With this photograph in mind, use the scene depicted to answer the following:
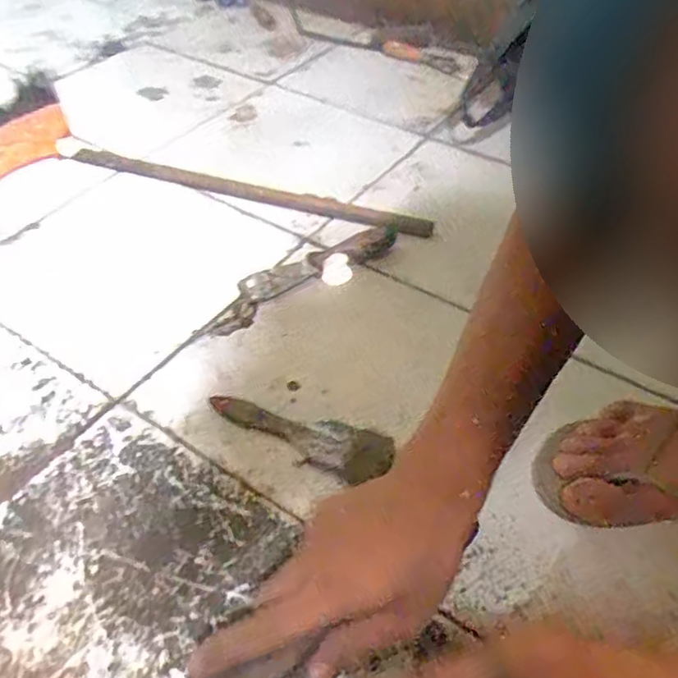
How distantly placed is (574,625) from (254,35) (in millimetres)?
1243

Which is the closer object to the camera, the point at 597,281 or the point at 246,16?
the point at 597,281

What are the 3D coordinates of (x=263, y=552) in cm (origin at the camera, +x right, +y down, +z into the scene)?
(-6.0, 16.8, 48.9)

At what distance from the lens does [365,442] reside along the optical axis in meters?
0.551

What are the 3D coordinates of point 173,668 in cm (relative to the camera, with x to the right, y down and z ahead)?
(-11.5, 22.9, 43.2)

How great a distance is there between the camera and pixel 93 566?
0.482 m

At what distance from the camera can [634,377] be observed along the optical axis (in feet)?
2.030

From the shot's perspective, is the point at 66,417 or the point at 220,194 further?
the point at 220,194

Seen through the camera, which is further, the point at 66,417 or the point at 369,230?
the point at 369,230

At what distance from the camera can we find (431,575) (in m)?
0.359

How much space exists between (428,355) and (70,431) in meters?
0.350

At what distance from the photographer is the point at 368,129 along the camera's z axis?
1.123m

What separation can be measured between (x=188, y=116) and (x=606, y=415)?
0.890 meters

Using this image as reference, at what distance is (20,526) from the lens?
1.648 feet

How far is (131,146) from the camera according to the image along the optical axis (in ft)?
3.781

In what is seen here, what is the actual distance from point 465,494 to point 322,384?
0.262 metres

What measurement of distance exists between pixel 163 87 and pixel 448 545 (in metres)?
0.939

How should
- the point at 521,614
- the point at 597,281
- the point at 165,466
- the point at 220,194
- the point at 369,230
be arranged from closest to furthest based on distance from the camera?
the point at 597,281 < the point at 521,614 < the point at 165,466 < the point at 369,230 < the point at 220,194

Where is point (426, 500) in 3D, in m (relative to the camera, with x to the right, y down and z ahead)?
(0.052, 0.096, 0.369)

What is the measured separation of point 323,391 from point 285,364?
0.054 metres

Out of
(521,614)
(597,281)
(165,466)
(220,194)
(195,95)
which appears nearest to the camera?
(597,281)

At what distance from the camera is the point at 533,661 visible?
444mm

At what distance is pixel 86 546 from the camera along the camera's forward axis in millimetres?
493
